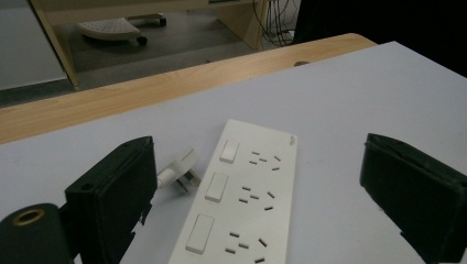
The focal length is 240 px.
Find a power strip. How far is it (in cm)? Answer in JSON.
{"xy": [234, 233], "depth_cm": 19.2}
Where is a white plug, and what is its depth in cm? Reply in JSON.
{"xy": [177, 169], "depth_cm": 21.6}
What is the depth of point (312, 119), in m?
0.334
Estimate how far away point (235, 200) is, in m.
0.212
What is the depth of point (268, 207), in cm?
21.1
